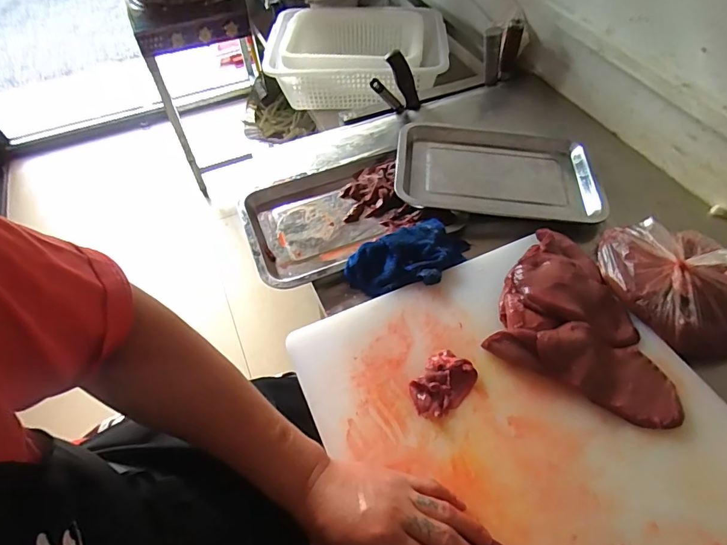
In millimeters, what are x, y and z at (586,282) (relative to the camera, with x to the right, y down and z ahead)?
(268, 12, 528)

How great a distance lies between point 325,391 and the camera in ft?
1.622

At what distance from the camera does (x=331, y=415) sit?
1.569ft

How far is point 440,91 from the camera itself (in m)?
0.906

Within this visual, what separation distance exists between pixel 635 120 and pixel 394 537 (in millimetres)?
755

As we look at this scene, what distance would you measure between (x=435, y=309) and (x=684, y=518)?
0.310 m

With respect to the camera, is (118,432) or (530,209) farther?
(530,209)

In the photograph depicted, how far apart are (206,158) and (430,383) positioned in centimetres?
225.9

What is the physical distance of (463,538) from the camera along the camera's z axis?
0.368 metres

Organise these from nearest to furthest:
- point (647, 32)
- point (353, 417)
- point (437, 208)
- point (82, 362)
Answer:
point (82, 362) < point (353, 417) < point (437, 208) < point (647, 32)

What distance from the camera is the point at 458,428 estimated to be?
45.8 cm

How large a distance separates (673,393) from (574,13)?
68.1 centimetres

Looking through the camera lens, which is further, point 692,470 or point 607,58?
point 607,58

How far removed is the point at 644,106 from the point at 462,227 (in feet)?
1.274

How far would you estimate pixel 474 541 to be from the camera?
373 mm

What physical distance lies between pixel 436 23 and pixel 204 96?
1486 millimetres

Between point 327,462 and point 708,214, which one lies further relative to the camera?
point 708,214

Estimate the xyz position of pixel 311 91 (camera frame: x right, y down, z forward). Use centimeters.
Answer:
(-10.9, -38.2, 95.0)

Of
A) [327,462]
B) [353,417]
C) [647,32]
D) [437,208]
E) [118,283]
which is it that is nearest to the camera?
[118,283]

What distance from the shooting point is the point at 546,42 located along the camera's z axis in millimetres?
860

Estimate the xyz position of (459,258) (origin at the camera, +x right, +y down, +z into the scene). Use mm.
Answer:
(131, -19, 598)

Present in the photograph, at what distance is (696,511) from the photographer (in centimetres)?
39.7

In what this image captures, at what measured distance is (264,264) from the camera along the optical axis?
0.602 m
